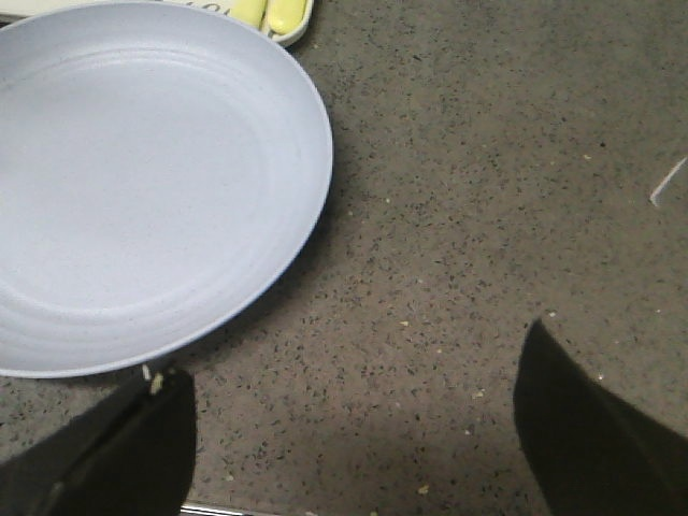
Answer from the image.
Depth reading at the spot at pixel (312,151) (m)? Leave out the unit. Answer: 0.276
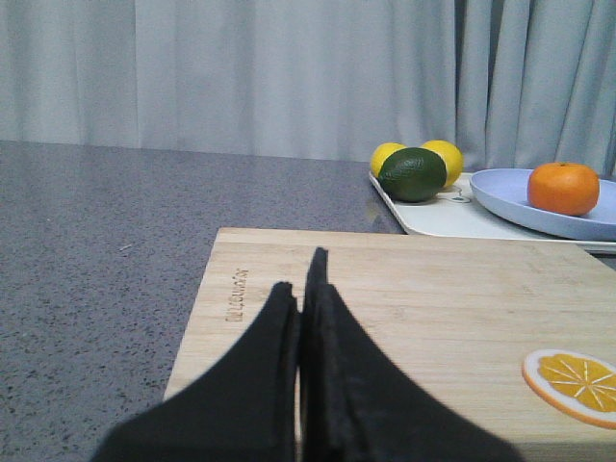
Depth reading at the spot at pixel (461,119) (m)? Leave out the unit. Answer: 0.784
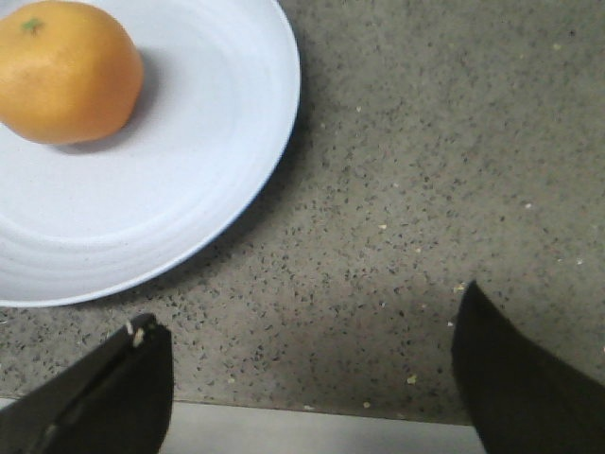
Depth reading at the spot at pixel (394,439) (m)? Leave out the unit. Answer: 0.195
